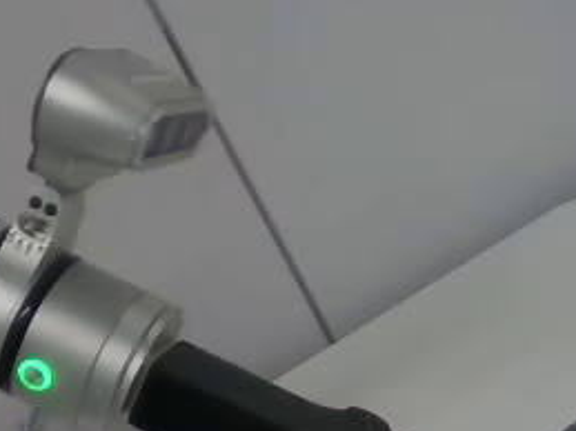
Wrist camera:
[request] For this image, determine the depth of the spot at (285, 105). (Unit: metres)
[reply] 0.80
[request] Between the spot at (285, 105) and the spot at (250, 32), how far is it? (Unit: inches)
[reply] 2
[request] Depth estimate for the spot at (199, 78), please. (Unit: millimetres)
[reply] 782
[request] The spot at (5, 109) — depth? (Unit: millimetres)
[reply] 749
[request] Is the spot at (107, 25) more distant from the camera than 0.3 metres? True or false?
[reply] True
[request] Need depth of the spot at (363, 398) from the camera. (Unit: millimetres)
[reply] 741
